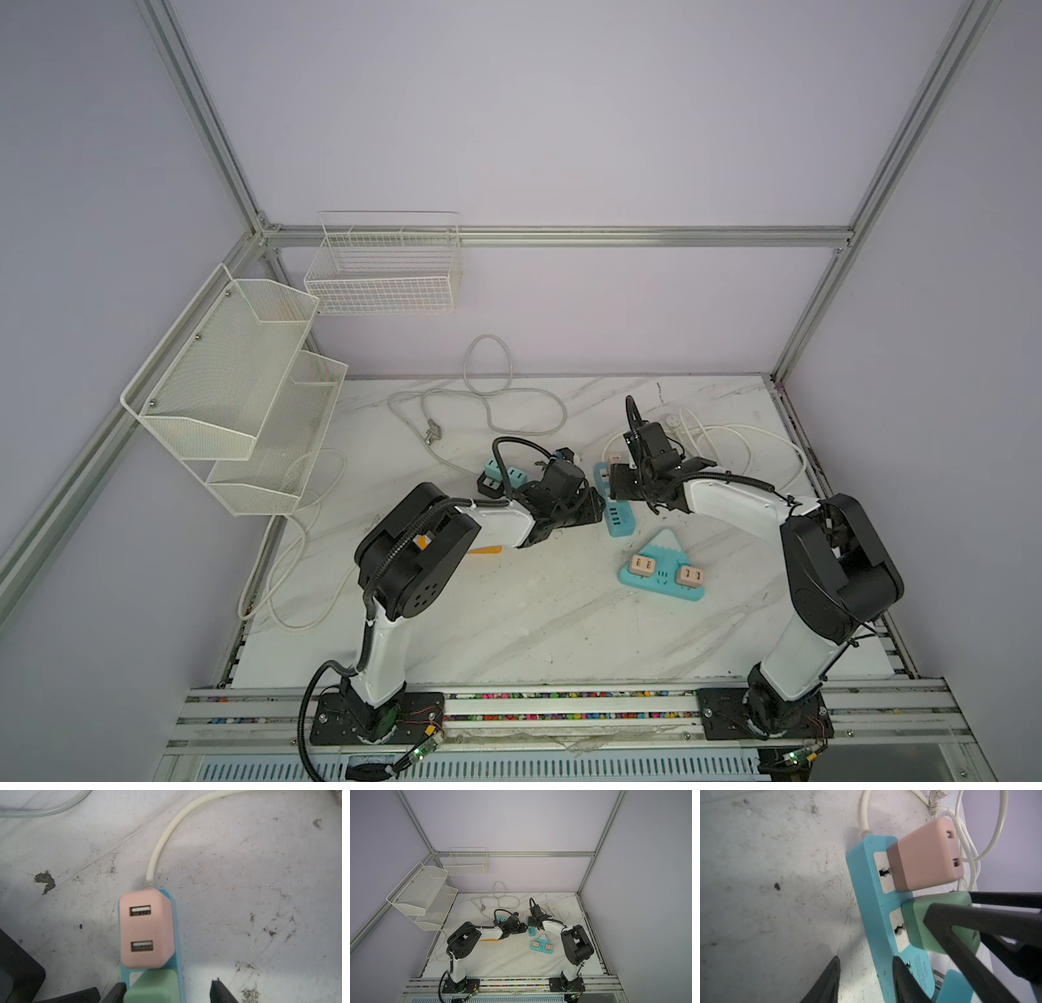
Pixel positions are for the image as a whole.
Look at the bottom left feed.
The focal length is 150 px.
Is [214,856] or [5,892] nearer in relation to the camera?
[214,856]

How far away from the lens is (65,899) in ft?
0.58

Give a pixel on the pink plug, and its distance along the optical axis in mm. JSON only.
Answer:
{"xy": [145, 931], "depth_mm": 81}

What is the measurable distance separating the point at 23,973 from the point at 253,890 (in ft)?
0.79

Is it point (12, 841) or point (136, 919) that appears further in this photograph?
point (12, 841)

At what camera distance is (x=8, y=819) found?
207mm

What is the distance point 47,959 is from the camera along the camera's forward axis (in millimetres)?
166

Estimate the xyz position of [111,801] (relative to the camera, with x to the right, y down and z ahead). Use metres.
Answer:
(-0.074, -0.110, 0.189)

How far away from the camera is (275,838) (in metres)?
0.16

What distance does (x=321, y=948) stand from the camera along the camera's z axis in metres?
0.14

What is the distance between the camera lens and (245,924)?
0.15m

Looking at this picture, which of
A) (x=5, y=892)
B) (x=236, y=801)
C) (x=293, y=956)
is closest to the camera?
(x=293, y=956)

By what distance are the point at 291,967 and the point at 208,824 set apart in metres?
0.15

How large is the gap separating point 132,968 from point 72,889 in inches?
5.60

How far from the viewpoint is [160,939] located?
8.0 cm

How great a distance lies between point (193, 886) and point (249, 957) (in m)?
0.08

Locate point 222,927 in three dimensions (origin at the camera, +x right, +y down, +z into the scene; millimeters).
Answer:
(50, 29, 149)

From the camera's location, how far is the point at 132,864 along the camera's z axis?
0.17 m
